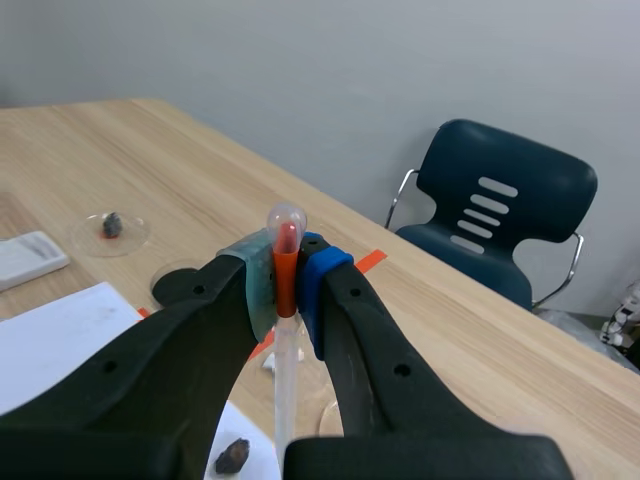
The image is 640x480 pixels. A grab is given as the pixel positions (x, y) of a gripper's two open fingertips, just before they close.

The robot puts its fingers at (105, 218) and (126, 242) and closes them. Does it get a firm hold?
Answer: Yes

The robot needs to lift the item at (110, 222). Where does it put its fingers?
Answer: [[100, 225], [124, 236]]

